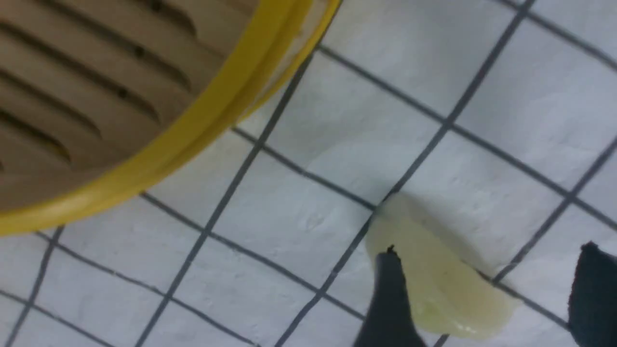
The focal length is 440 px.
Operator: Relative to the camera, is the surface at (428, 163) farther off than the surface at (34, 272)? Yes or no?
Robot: No
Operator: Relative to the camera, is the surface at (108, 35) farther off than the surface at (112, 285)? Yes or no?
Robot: No
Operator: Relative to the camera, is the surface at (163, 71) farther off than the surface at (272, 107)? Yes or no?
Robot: No
